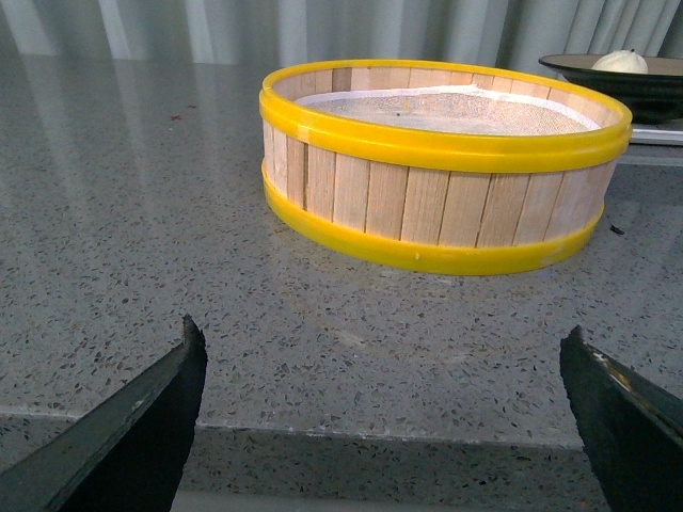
The gap between the jaw tips and the yellow-rimmed wooden steamer basket at 403,197 is about 4.2 in.
